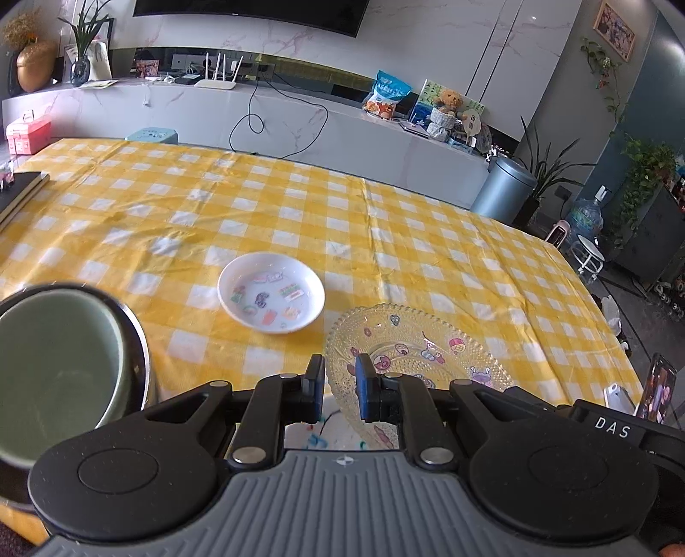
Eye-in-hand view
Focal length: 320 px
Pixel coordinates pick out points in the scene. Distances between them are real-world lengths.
Input: Find the distance between the spot at (338, 271) and the spot at (520, 285).
Output: 30.7 cm
Input: From where the camera stands, is the spot at (559, 441) or the spot at (520, 285) closer?
Output: the spot at (559, 441)
Input: distance camera the spot at (338, 271)
Output: 34.5 cm
Input: What's the distance to the spot at (275, 179) from the camera position?
Output: 45.6 cm
Input: Could you figure out which of the spot at (238, 232) and the spot at (174, 67) is farther away?
Output: the spot at (174, 67)
Input: From this vantage point, how far off is the spot at (120, 113)?
Output: 114.8 cm
